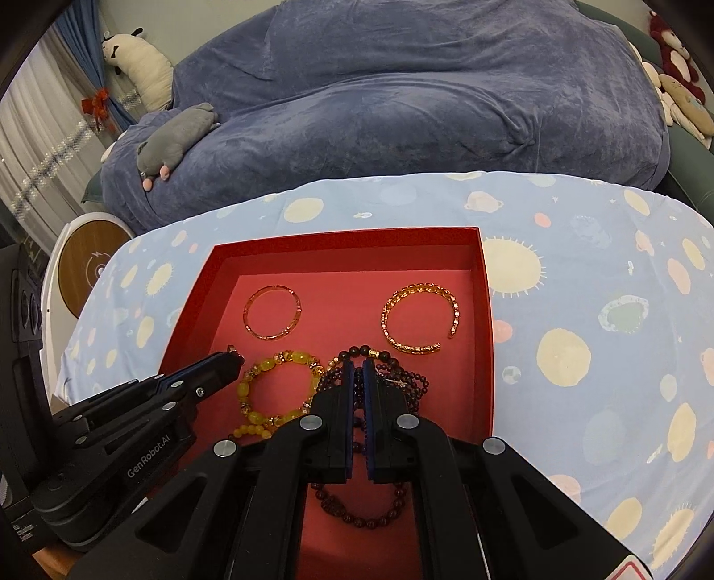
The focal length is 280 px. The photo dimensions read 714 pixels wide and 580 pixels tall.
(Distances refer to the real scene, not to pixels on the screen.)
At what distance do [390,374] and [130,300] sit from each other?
42.9cm

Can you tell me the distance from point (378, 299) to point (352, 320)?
0.026m

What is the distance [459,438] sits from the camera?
0.152 metres

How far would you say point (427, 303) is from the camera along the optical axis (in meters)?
0.210

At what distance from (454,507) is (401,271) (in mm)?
200

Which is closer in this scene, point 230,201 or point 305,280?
point 305,280

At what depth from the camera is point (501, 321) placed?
0.614 ft

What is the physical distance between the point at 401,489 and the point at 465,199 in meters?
0.270

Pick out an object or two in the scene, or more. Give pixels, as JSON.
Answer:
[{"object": "yellow bead bracelet", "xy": [277, 393]}]

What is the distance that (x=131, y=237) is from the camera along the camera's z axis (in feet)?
3.018

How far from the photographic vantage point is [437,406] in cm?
16.7

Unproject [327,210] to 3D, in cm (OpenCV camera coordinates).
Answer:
(-3.6, -10.4, 30.8)

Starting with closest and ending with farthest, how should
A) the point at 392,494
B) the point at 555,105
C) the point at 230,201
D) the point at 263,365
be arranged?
1. the point at 392,494
2. the point at 263,365
3. the point at 555,105
4. the point at 230,201

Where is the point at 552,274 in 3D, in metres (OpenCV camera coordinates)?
(0.166, -0.023, 0.194)

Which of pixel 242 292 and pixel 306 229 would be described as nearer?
pixel 242 292

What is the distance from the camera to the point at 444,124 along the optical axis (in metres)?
0.568

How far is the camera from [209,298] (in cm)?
24.1

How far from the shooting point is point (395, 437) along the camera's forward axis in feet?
0.248
